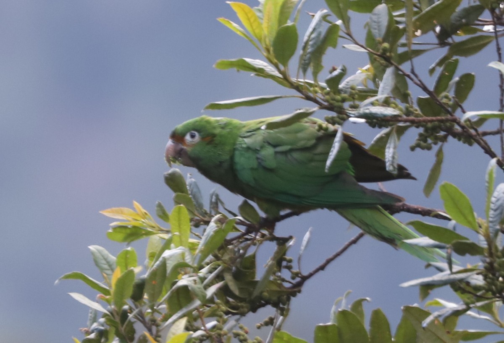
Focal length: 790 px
Could you estimate how far the parakeet at (294, 170) is from the camera?
Roughly 67.9 cm
Which object lies further away from the lens, the thin twig at (328, 260) or the green leaf at (244, 102)?
The thin twig
I need the length of the parakeet at (294, 170).
Roughly 24.7 cm
In the real world, how long is the thin twig at (328, 260)?
Roughly 7.1 cm
Determine the length of the green leaf at (244, 102).
Roughly 6.1 cm
how wide would u say the thin twig at (328, 260) is
Roughly 0.4 cm
Any idea how far the thin twig at (328, 260) is from the green leaf at (244, 102)?
Roughly 15.4 cm
